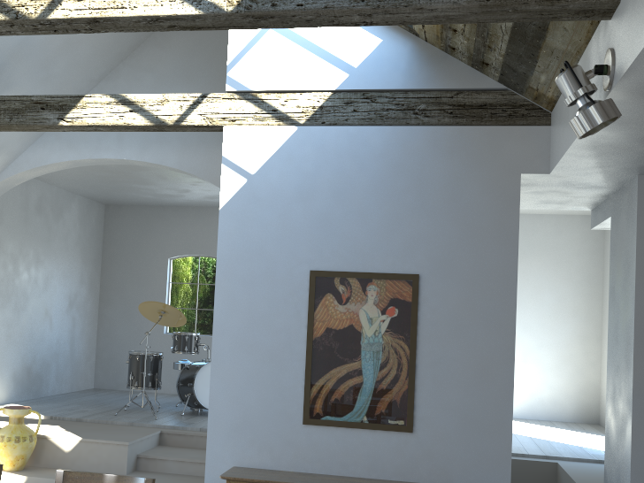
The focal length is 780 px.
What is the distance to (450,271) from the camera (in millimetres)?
5244

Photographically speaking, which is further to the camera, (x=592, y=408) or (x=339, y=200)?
(x=592, y=408)

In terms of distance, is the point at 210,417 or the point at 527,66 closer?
the point at 527,66

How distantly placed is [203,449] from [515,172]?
4.71m

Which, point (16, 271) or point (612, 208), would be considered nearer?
point (612, 208)

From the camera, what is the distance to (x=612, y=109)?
3.37m

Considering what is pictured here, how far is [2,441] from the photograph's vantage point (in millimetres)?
7187

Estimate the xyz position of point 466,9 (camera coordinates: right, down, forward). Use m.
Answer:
(0.61, -0.99, 3.44)

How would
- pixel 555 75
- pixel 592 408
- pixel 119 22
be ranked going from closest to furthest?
1. pixel 119 22
2. pixel 555 75
3. pixel 592 408

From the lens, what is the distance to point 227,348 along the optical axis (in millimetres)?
5401

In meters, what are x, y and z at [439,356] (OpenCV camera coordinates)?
(0.77, 0.76, 5.19)

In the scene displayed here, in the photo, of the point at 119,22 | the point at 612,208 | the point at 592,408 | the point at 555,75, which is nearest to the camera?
the point at 119,22

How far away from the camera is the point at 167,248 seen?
1226cm

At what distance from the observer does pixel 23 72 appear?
6.23 meters

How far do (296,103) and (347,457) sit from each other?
2454mm

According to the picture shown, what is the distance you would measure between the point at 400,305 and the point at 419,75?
1563 mm

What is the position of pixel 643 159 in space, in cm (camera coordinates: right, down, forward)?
(186, -47, 470)

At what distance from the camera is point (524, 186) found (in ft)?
18.7

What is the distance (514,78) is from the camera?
509 centimetres

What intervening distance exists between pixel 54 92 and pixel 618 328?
491 cm

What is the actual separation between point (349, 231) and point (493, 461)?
1772mm

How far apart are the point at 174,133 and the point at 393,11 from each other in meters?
3.85

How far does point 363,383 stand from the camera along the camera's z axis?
5.24 metres
